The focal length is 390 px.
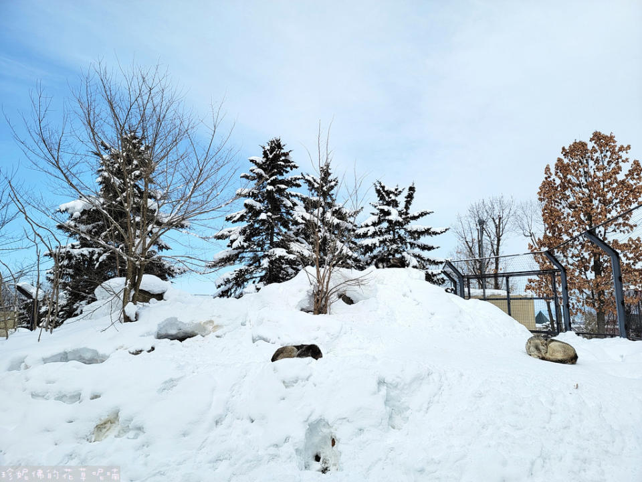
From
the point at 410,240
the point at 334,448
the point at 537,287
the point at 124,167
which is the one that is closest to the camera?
the point at 334,448

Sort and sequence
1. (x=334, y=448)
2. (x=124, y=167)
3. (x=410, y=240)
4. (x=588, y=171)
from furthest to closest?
(x=410, y=240) → (x=588, y=171) → (x=124, y=167) → (x=334, y=448)

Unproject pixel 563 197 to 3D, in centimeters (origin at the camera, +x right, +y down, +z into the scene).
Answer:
(932, -166, 1491)

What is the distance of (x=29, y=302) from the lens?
12305 mm

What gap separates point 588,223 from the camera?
46.3 feet

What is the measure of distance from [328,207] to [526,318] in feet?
18.6

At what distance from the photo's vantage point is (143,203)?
8.13m

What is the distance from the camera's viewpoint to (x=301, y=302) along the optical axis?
27.0ft

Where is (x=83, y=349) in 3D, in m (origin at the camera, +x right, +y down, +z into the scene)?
(-3.46, 1.58, 5.65)

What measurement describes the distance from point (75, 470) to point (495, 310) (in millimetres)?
7482

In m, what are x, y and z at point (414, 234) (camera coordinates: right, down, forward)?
(4.50, -0.30, 18.58)

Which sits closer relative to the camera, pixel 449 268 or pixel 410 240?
pixel 449 268

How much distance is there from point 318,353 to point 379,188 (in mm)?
15179

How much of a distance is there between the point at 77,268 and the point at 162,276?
9.69ft

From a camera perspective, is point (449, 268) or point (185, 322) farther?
point (449, 268)

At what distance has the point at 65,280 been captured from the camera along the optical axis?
14922mm

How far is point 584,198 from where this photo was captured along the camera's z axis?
14.4m

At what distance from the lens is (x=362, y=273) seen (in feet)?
31.7

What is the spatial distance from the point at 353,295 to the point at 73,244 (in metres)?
11.1

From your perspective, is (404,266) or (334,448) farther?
(404,266)

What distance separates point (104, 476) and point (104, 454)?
240mm

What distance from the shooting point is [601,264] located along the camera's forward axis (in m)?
13.3

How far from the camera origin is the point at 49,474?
122 inches
